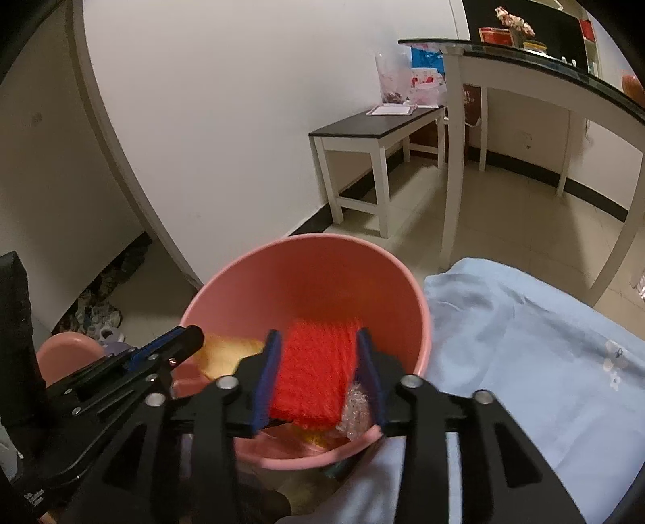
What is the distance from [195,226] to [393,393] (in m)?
0.725

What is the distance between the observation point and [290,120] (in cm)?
76.6

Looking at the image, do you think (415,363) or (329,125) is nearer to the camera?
(415,363)

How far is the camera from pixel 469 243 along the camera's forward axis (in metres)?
0.894

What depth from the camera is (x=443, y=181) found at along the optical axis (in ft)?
4.087

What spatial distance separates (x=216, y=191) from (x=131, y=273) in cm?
118.9

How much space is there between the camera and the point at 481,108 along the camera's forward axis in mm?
1005

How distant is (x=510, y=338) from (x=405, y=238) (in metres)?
0.876

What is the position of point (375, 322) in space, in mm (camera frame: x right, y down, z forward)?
(55, 51, 247)

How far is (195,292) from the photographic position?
101.8 centimetres

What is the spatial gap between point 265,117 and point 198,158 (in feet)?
0.877

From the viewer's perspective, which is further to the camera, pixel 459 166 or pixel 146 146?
pixel 459 166

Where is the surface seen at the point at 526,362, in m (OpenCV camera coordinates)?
(0.164, 0.071, 0.138)

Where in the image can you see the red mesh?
[315, 375]

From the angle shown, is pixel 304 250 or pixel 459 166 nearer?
pixel 304 250

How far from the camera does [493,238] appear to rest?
0.883 meters

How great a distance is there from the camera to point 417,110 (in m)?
0.945

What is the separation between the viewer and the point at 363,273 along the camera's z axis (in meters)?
0.239
